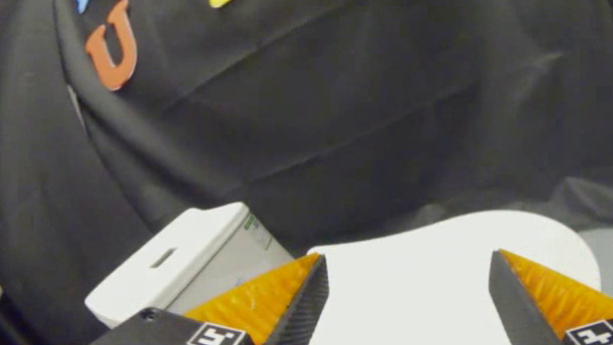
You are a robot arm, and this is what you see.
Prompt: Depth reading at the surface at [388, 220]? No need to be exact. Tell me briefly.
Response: Roughly 1119 mm from the viewpoint.

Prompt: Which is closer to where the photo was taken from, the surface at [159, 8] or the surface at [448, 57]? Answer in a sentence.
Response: Pretty sure it's the surface at [448, 57].

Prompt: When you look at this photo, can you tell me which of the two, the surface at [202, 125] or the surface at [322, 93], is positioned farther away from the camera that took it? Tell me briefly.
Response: Looks like the surface at [202, 125].

